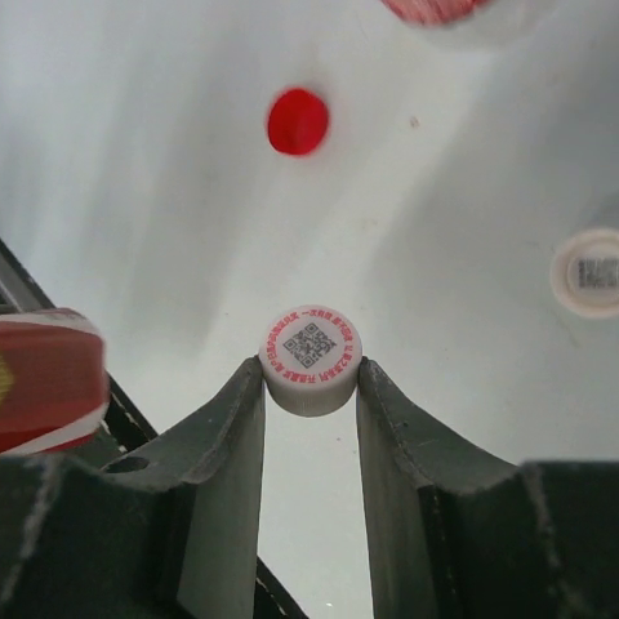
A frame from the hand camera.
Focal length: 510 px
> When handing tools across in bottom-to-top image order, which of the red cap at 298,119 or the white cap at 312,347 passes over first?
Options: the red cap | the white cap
the white cap
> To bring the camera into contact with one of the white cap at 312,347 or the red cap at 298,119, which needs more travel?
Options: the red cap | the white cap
the red cap
